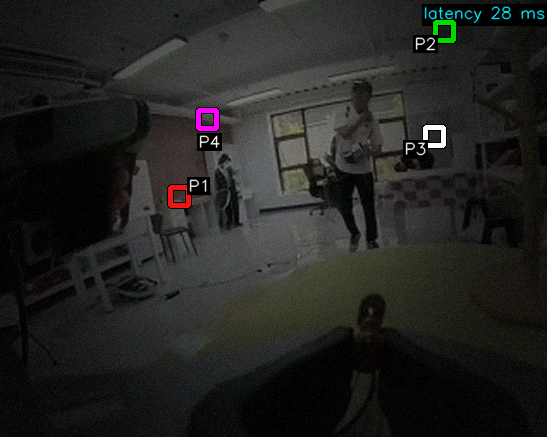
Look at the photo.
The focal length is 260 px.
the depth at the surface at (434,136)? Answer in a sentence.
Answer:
Judging by eye, the surface at (434,136) is 4.56 metres from the camera.
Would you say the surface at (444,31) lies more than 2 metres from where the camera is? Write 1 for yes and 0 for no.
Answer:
1
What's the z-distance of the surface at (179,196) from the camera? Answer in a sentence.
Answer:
The scene depth at the surface at (179,196) is 5.75 metres.
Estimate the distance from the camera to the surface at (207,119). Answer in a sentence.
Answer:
In camera coordinates, the surface at (207,119) has a depth of 5.77 metres.
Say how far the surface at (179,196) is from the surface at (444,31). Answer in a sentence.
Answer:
A straight line from the surface at (179,196) to the surface at (444,31) would be 5.94 metres long.
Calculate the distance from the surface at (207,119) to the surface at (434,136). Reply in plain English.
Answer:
Straight-line distance, the surface at (207,119) to the surface at (434,136): 5.00 metres.
